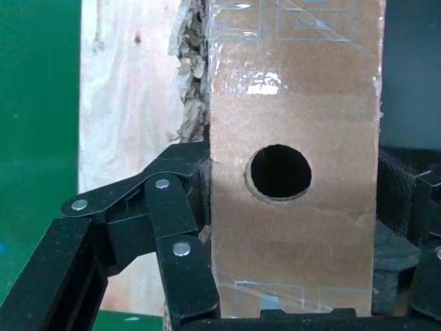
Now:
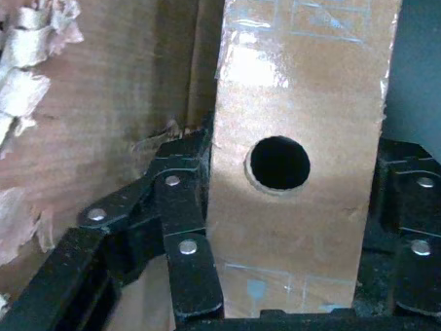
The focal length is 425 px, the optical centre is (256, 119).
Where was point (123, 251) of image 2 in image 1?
on the gripper
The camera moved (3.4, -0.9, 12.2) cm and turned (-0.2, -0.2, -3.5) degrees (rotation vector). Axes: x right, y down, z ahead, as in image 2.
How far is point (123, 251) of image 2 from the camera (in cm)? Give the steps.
Match in image 1: it moves with the camera, so can't triangulate
Estimated depth ~ 11.3 cm
